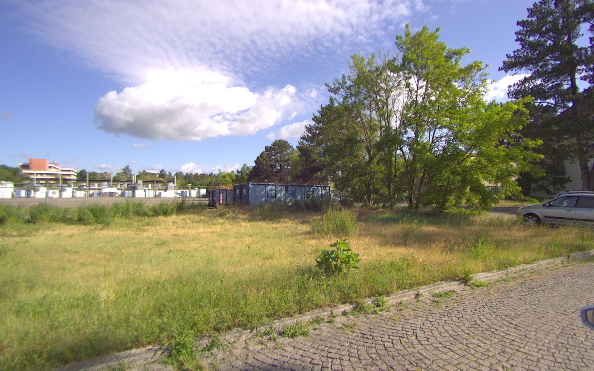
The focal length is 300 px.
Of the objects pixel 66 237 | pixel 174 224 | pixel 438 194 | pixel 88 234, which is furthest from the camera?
pixel 438 194

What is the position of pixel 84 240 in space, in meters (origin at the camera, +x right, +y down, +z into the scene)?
(-6.00, 1.42, 8.50)

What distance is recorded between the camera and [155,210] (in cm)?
1482

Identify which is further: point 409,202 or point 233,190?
point 233,190

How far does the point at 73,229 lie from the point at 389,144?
13547 mm

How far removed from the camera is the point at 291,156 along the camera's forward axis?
73.8 meters

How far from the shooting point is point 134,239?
865 centimetres

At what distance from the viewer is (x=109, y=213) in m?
12.9

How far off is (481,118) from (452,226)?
4.66m

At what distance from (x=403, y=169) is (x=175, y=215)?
1195cm

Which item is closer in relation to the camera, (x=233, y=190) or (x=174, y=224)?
(x=174, y=224)

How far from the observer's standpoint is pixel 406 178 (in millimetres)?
16359

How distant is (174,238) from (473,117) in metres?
14.0

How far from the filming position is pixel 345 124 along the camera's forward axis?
19138 mm

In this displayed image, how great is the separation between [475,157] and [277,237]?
41.8ft

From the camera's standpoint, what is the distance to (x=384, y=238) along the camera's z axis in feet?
30.0

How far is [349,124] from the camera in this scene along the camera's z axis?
19285 mm

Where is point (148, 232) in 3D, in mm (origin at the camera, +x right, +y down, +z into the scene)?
(-4997, 1426, 10074)

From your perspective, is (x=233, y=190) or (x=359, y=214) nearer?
(x=359, y=214)

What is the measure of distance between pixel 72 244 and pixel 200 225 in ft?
15.0

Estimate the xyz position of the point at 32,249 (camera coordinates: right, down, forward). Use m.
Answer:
(-6.34, 1.40, 7.23)

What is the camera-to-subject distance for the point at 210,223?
506 inches

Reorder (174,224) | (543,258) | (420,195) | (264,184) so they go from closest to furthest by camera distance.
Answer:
1. (543,258)
2. (174,224)
3. (420,195)
4. (264,184)
